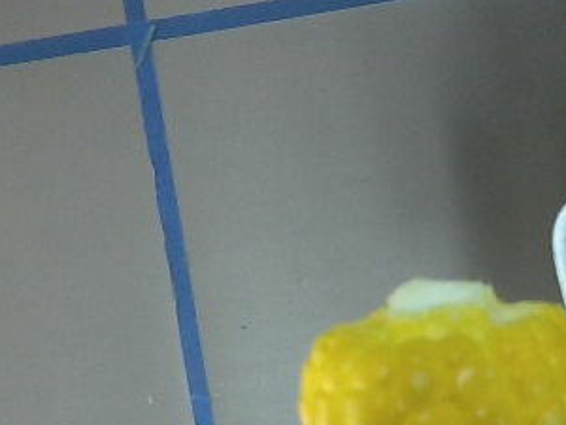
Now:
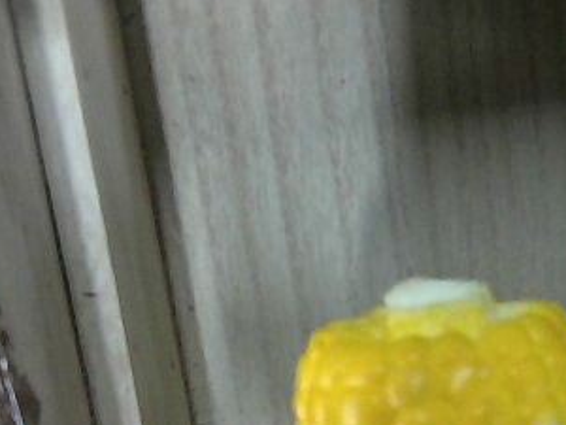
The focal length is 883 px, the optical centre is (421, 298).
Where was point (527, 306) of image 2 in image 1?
moved
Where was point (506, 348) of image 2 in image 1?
moved
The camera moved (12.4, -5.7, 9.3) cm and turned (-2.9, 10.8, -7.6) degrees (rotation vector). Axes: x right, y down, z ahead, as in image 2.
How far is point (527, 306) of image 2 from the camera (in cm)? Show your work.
In image 1: it moved, so can't triangulate
Estimated depth ≈ 13.5 cm
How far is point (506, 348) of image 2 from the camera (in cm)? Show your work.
In image 1: it moved, so can't triangulate
Estimated depth ≈ 12.6 cm
